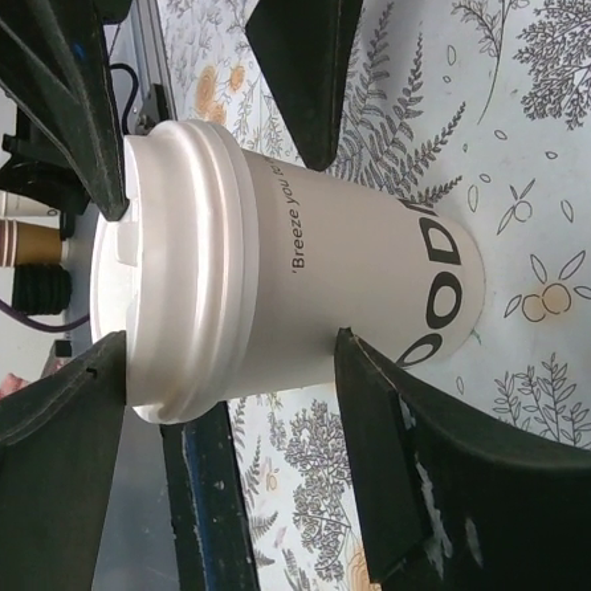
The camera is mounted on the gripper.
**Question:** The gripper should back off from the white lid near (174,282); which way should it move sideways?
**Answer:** right

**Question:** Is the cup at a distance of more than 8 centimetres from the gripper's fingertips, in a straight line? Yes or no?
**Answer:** no

